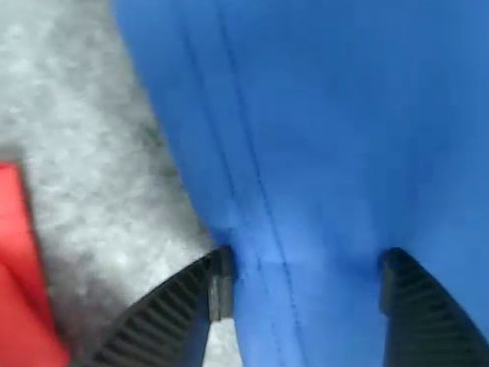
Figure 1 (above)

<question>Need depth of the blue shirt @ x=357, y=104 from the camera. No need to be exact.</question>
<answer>0.11 m</answer>
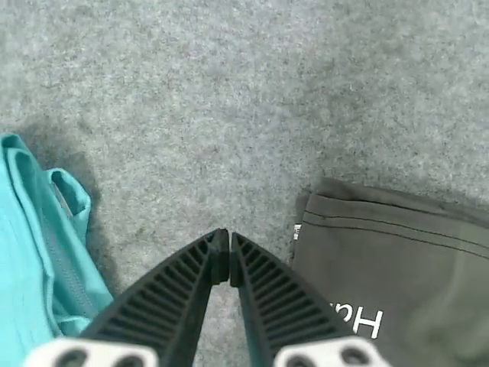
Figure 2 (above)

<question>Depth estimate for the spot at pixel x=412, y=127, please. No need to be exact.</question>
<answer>0.24 m</answer>
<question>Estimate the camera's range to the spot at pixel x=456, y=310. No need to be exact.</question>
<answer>0.22 m</answer>
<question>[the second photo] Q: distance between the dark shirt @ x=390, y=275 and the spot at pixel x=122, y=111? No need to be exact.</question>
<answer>0.20 m</answer>
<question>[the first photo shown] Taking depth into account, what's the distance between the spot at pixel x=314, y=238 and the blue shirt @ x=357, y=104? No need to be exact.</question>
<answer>0.04 m</answer>
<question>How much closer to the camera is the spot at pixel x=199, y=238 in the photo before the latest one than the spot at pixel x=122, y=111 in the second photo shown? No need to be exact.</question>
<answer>0.10 m</answer>
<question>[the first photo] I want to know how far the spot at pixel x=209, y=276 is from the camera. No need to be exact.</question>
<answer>0.11 m</answer>
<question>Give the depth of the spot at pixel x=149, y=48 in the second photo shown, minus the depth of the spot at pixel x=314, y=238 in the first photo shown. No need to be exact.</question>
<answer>0.11 m</answer>
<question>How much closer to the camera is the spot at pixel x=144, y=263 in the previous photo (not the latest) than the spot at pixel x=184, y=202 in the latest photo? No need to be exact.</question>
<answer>0.10 m</answer>
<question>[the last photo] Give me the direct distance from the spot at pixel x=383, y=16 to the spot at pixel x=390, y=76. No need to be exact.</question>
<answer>0.04 m</answer>
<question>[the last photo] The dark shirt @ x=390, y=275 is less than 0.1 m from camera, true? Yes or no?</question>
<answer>no</answer>
